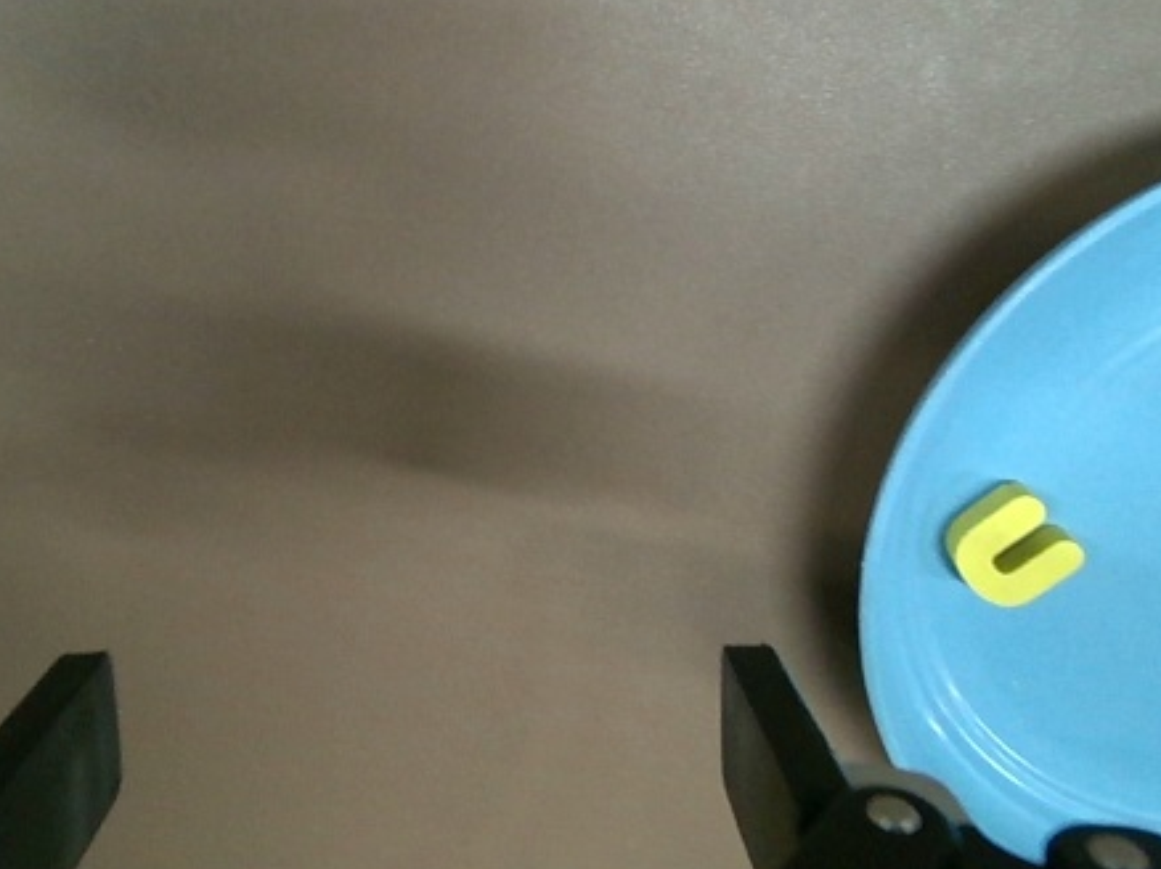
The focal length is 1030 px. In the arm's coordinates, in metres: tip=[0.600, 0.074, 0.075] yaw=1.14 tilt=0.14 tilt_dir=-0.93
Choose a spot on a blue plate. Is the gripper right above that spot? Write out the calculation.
Blue plate: pixel (1146, 382)
Going straight down, the gripper lands at: (460, 465)
Error right in the image ~ 0.150 m
Error up in the image ~ 0.021 m
Image right, in the arm's axes = (cos(yaw), sin(yaw)) = (cos(1.14), sin(1.14)) = (0.418, 0.909)
Image up, in the arm's axes = (-sin(yaw), cos(yaw)) = (-0.909, 0.418)
Move = error right * image right + error up * image up = 0.150 * (0.418, 0.909) + 0.021 * (-0.909, 0.418) = (0.044, 0.145) m
New position = tip + move = (0.600, 0.074) + (0.044, 0.145) = (0.644, 0.219) m
Distance to move = sqrt(0.044**2 + 0.145**2) = 0.152 m
Lined up (within 0.02 m)? 0.152 >= 0.02, so no
